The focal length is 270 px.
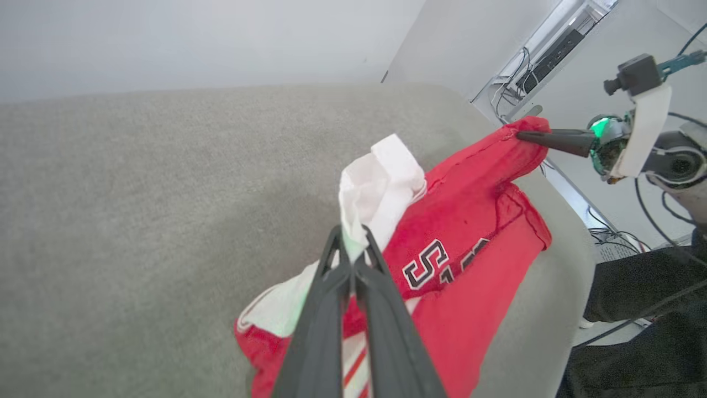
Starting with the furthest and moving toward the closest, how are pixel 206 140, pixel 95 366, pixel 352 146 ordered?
pixel 352 146 > pixel 206 140 > pixel 95 366

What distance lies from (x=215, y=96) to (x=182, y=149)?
0.09 meters

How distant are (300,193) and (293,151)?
0.188 ft

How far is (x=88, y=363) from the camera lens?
0.14 metres

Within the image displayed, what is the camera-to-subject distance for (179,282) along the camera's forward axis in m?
0.18

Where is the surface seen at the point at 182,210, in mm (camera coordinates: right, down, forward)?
(-132, 19, 213)

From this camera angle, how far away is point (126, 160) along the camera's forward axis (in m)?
0.23

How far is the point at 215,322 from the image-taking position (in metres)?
0.18

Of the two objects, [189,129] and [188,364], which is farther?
[189,129]

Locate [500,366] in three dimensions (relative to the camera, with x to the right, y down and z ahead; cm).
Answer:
(14.1, 17.1, 25.0)

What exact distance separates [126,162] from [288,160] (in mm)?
137

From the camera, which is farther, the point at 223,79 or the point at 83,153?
the point at 223,79

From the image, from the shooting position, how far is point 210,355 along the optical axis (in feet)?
0.54

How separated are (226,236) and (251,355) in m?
0.09

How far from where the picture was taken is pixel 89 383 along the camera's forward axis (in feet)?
0.45

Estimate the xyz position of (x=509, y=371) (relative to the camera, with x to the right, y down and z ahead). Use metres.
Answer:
(0.151, 0.176, 0.250)

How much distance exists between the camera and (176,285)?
0.595 ft

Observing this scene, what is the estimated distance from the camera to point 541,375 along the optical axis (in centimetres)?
26.5

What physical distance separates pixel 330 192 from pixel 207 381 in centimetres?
17.5

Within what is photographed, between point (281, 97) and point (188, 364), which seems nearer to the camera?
point (188, 364)

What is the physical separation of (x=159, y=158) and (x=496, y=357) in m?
0.36

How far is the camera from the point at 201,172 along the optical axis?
24.1cm

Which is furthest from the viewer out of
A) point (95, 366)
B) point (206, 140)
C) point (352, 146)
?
point (352, 146)
